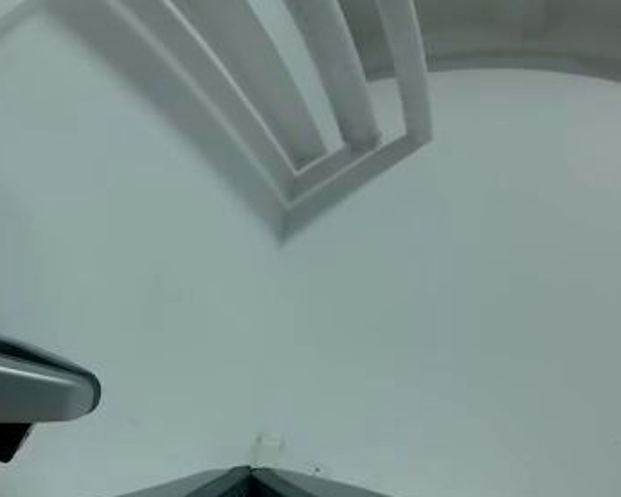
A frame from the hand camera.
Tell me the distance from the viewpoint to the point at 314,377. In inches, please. 27.3 inches.
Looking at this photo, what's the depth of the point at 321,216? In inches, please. 39.5 inches.
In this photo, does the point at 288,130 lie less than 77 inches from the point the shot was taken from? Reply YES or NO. YES.
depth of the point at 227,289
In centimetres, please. 71.0 centimetres.
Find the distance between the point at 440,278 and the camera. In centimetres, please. 73.3 centimetres.
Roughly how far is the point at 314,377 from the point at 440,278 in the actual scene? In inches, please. 17.2 inches.
